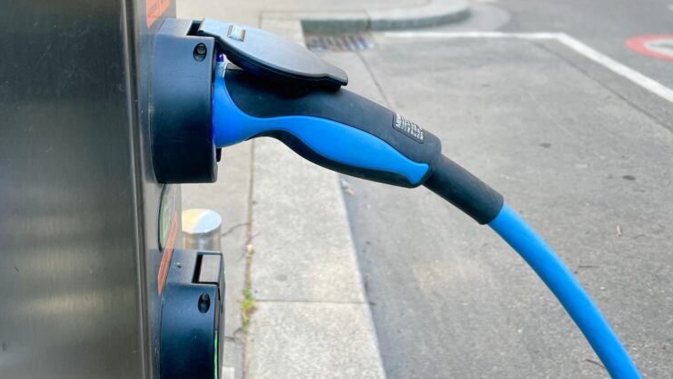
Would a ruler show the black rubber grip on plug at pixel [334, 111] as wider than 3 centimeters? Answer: Yes
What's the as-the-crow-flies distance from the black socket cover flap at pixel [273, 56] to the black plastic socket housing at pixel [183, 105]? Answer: 6.1 centimeters
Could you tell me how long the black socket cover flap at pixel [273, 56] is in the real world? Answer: 9.2 centimeters
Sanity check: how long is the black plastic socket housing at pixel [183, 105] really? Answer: 9.2 centimeters
